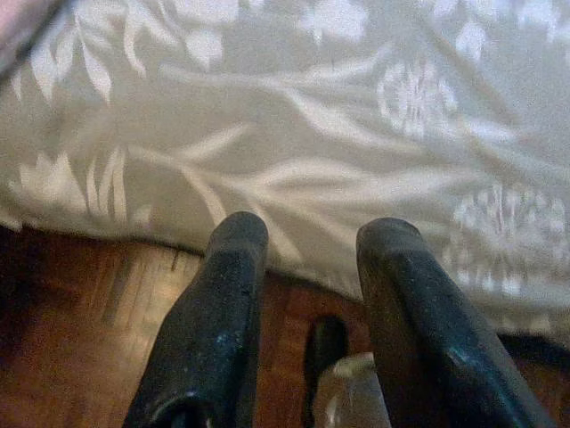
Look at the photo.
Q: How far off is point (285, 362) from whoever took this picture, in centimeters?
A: I'd say 61.0 cm.
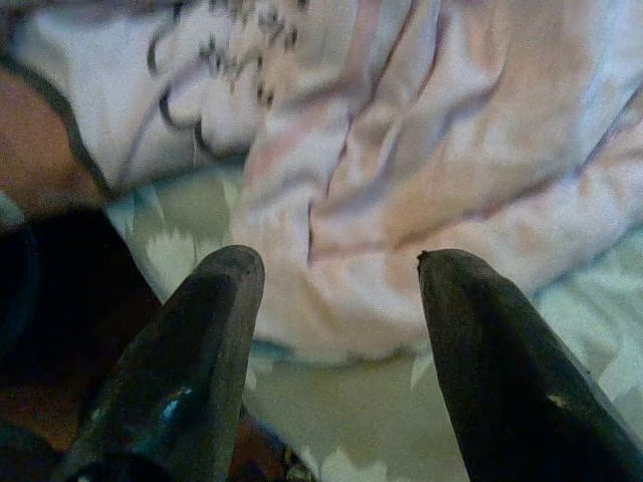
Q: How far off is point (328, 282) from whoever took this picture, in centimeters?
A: I'd say 17.1 cm.
